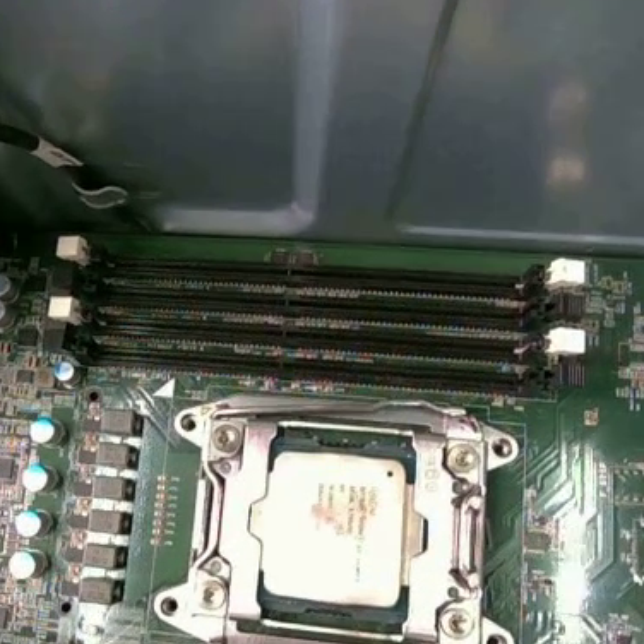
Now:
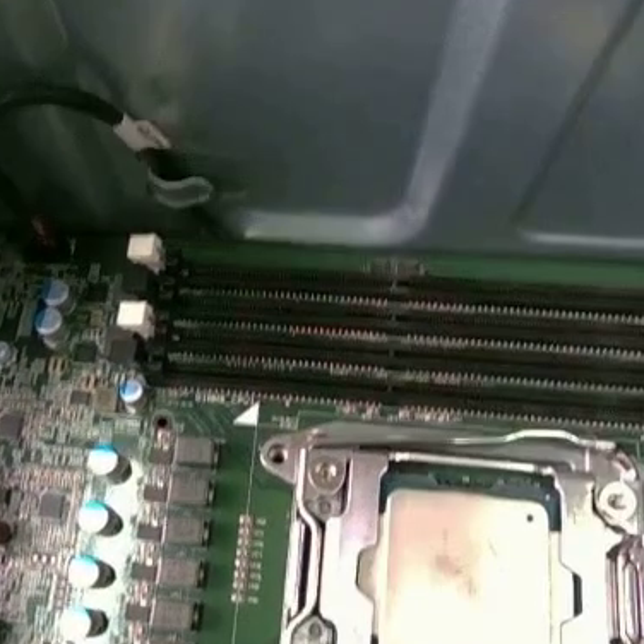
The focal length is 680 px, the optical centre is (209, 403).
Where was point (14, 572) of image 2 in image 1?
out of view
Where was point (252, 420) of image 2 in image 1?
[169, 393]
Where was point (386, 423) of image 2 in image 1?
[279, 394]
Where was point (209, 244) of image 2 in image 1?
[134, 235]
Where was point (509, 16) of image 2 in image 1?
[335, 75]
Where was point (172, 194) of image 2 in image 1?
[93, 199]
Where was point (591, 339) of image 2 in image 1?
[455, 319]
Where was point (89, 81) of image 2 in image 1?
[6, 116]
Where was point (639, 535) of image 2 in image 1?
[480, 485]
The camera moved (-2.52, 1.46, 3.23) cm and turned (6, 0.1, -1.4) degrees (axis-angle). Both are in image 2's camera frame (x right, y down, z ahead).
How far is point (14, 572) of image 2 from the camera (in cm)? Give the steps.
Same point in image 1: out of view, so can't triangulate
Depth ≈ 17.8 cm
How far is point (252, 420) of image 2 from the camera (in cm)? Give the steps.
Same point in image 1: (169, 393)
Lens distortion: small
Corrected for the turn = (169, 393) rotated by (-6, -0.1, 1.4) degrees = (167, 463)
Disparity in x = 167 - 252 = -85 px
Pixels from centre = 167 - 209 = -42 px
Depth = (focal length · move right - pixels from centre · move ahead) / disparity = (680 · (-2.52) - (-42) · 3.23) / (-85) = (-1713.6 - (-135.66)) / (-85) = -1577.94 / (-85) = 18.6 cm
